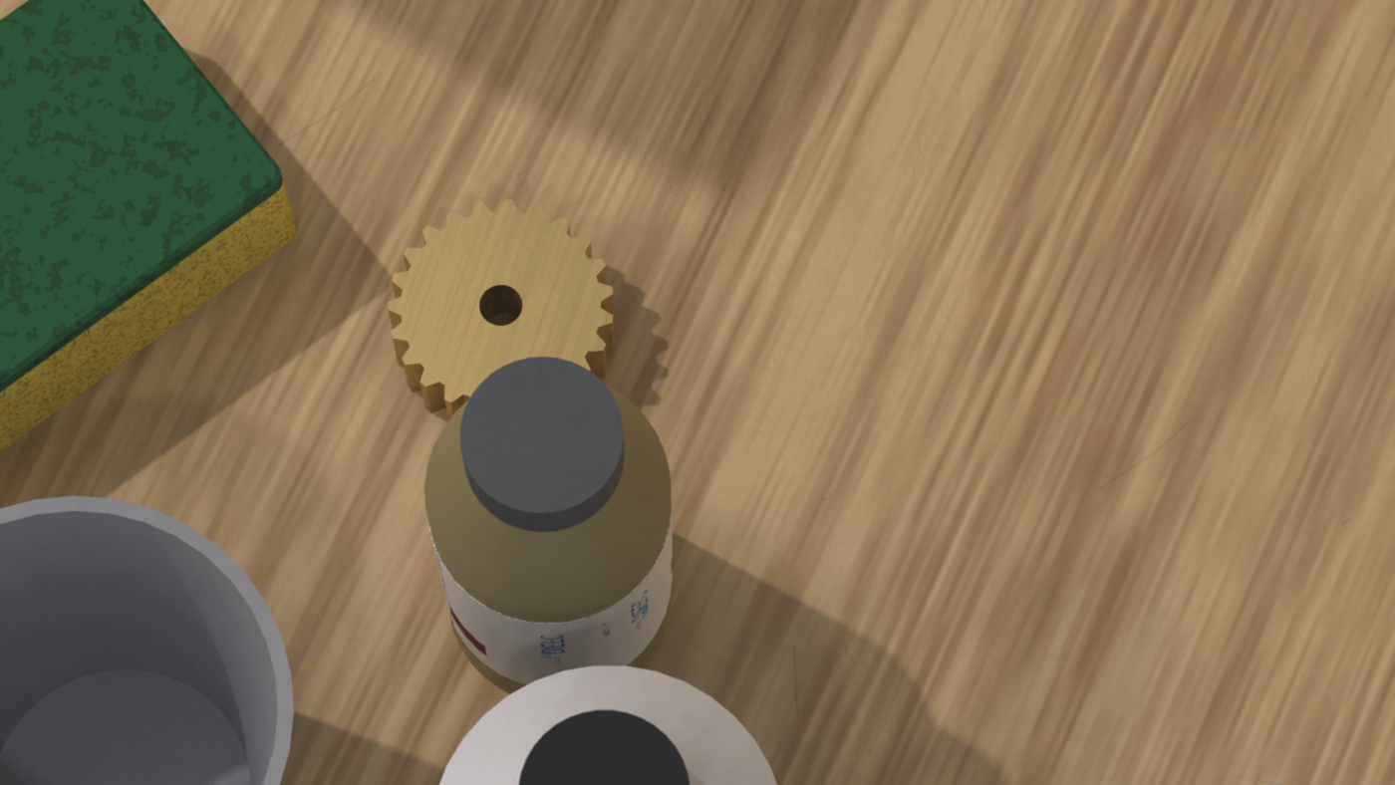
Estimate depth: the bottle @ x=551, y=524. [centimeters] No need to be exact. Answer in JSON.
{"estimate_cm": 72}
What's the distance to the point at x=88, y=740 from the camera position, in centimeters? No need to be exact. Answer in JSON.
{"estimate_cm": 82}
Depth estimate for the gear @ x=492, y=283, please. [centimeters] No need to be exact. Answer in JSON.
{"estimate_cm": 83}
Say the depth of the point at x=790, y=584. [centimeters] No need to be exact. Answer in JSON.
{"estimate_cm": 83}
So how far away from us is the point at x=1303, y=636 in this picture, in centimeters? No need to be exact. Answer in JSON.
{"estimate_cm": 83}
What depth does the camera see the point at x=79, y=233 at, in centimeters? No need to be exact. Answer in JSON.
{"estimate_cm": 81}
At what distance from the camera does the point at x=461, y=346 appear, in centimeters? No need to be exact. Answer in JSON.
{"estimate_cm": 83}
